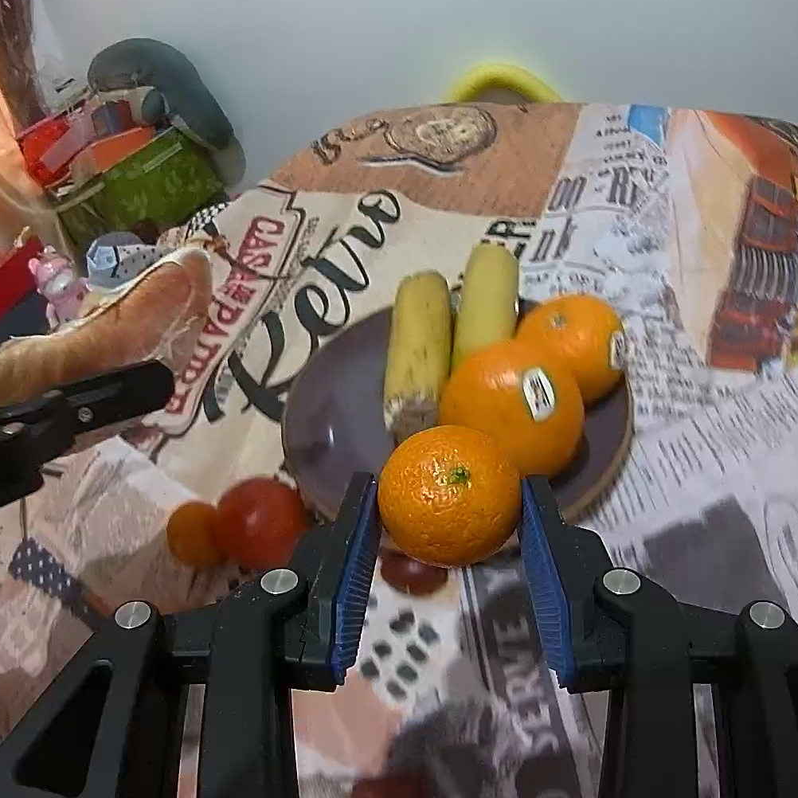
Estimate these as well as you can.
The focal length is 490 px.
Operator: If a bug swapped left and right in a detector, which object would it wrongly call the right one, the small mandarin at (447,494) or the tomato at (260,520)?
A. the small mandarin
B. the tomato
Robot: B. the tomato
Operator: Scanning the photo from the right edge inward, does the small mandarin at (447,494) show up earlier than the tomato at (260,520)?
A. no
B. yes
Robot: B. yes
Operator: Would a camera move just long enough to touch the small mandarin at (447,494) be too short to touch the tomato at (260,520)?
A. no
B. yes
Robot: B. yes
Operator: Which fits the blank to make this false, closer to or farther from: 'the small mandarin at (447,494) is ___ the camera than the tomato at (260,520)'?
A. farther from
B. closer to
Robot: A. farther from
